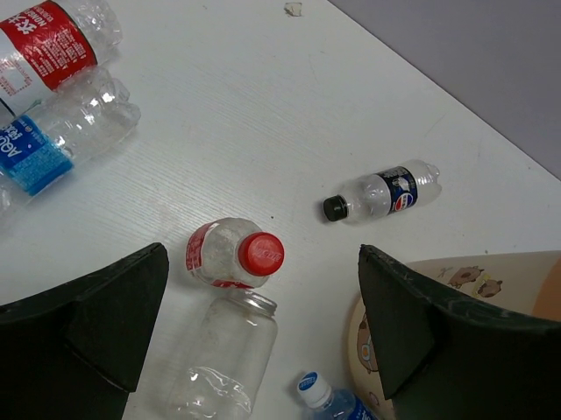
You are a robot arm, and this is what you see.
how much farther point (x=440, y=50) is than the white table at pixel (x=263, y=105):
71 mm
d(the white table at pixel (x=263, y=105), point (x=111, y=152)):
184 mm
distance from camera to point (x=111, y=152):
350 mm
